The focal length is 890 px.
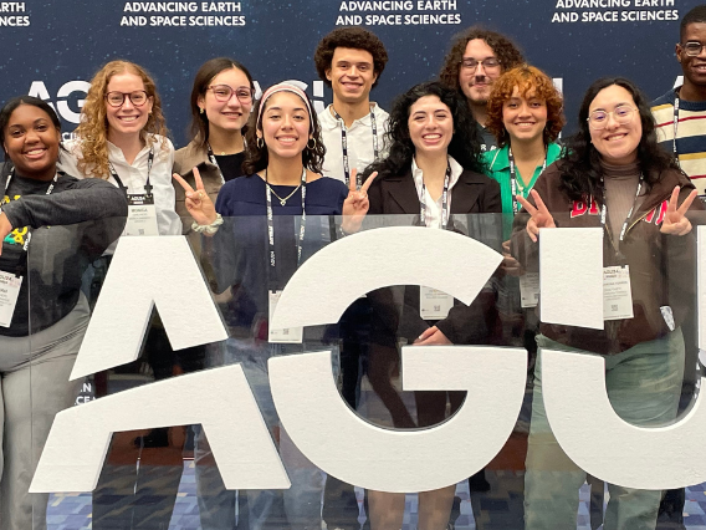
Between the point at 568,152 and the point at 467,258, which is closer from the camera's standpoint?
the point at 467,258

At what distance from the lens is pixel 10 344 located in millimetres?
2564

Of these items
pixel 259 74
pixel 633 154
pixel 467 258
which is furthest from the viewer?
pixel 259 74

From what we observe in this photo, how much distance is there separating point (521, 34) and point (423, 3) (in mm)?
479

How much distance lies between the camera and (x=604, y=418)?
6.31 feet

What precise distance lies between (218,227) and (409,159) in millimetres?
974

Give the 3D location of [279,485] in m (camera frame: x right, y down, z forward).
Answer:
(-0.16, 0.49, 1.99)

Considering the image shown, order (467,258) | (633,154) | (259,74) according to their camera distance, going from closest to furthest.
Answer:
1. (467,258)
2. (633,154)
3. (259,74)

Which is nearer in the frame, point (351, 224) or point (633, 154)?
point (351, 224)

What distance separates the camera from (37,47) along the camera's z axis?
420 cm

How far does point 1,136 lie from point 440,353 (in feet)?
5.14

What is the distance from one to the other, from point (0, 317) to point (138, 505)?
800 millimetres

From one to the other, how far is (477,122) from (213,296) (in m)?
1.53

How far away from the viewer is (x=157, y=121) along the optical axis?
10.2 ft

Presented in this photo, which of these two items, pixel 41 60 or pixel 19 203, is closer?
pixel 19 203

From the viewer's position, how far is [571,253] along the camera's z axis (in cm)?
191

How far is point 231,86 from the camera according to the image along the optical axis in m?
3.23

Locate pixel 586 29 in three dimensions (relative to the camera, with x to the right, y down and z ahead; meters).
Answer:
(1.08, -1.09, 4.05)

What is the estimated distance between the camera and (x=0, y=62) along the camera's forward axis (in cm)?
422

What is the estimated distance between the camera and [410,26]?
4.12 meters

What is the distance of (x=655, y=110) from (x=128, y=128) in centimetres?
188

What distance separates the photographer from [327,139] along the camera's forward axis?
3.34 metres

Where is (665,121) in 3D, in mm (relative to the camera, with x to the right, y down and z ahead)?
(1127, -517, 3140)
